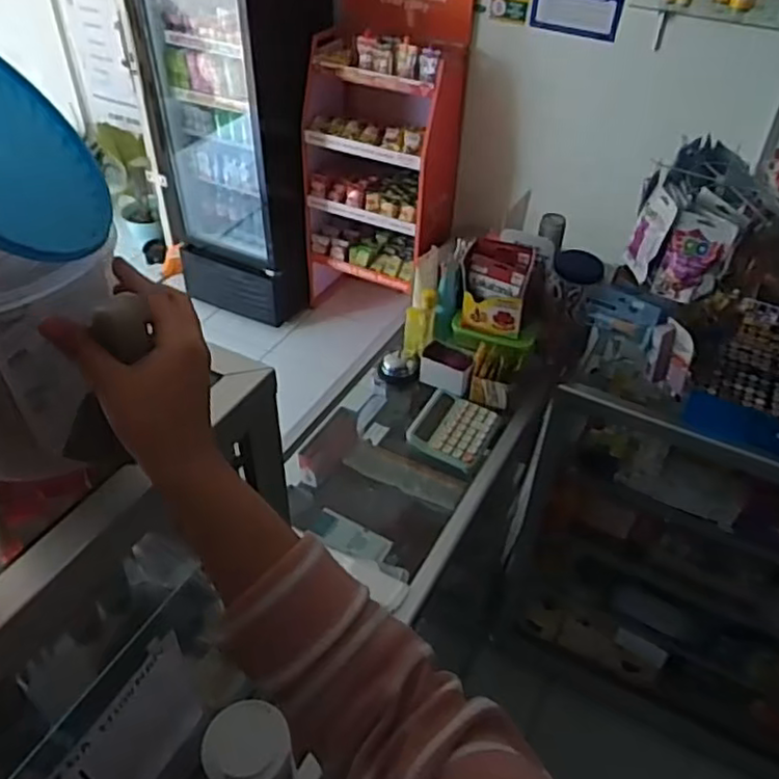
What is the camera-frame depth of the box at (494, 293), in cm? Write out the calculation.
Opposite edges: (503, 241), (483, 332)
Real size parallel to the image plane ≈ 17.6 cm
Size in the image = √((503 − 483)² + (332 − 241)²) = 93 px
Focal length ≈ 680 px
Distance = focal length × real size / size in the image = 680 × 17.6 / 93 = 128.7 cm
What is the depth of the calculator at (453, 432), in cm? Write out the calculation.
Opposite edges: (416, 415), (488, 450)
Real size parallel to the image plane ≈ 14.2 cm
Size in the image = √((488 − 416)² + (450 − 415)²) = 80 px
Distance = focal length × real size / size in the image = 680 × 14.2 / 80 = 120.7 cm
